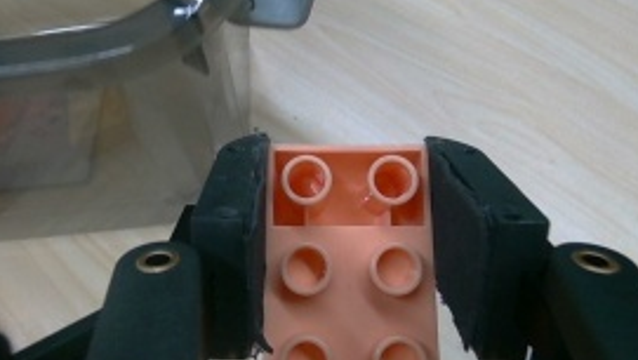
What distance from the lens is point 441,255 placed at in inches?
3.60

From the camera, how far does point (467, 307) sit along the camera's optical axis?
0.081 m

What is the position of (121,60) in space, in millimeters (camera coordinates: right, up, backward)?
(-40, 24, -101)

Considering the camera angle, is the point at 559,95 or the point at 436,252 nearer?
the point at 436,252

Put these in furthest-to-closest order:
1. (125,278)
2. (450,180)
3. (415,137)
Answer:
(415,137), (450,180), (125,278)

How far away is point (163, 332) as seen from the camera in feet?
0.186

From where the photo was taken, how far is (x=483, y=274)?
7.5 cm

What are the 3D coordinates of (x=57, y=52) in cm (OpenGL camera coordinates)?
(-5.4, 2.6, -10.2)

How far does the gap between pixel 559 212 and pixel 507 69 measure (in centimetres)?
7.8

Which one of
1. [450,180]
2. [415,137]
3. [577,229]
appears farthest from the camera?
[415,137]

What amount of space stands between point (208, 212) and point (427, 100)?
0.194m

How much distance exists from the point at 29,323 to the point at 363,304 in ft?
0.577

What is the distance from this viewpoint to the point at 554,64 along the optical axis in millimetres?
255

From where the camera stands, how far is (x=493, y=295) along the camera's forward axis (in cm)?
7.6

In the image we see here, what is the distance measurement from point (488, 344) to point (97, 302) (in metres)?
0.178

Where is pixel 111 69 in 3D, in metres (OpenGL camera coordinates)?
(-0.042, 0.023, -0.101)

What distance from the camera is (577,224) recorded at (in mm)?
217

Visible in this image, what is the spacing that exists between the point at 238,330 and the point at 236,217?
17 mm

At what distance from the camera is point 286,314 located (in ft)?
0.302

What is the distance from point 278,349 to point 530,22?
24.3 cm

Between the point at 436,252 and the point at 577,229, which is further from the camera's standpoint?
the point at 577,229

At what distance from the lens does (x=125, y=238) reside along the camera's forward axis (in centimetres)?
22.4

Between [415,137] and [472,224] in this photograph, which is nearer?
[472,224]
